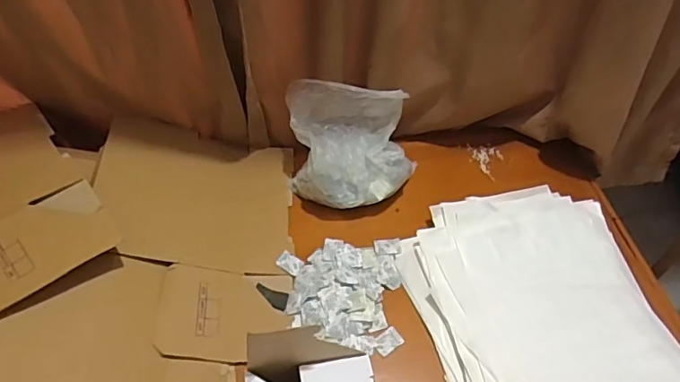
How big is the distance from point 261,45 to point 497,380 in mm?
584

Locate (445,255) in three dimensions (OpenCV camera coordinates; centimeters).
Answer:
(16.1, 9.8, 80.6)

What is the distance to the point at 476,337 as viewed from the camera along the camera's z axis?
28.99 inches

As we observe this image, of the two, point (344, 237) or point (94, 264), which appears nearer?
point (94, 264)

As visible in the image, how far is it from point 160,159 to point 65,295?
28.6 cm

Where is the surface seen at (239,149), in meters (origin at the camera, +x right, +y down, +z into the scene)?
(-0.185, -0.077, 0.972)

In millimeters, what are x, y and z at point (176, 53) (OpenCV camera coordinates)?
(-239, -201, 771)

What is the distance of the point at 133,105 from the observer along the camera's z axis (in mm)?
872

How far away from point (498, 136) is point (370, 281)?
0.407m

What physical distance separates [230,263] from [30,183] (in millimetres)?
308

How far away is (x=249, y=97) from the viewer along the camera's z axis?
0.836 m

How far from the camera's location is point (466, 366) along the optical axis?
0.709 m

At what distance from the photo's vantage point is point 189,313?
28.95 inches

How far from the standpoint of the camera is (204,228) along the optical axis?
2.717ft

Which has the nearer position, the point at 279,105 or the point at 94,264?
the point at 94,264

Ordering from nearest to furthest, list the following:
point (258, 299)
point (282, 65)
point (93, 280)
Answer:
point (93, 280) → point (258, 299) → point (282, 65)

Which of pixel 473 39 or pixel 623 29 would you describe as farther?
pixel 473 39

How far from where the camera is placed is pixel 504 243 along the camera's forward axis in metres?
0.830

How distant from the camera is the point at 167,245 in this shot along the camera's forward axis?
77.7cm

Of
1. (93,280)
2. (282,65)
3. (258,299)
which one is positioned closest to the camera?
(93,280)

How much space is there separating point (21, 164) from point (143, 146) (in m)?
0.185

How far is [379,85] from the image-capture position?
88.6 cm

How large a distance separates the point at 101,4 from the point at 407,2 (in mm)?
421
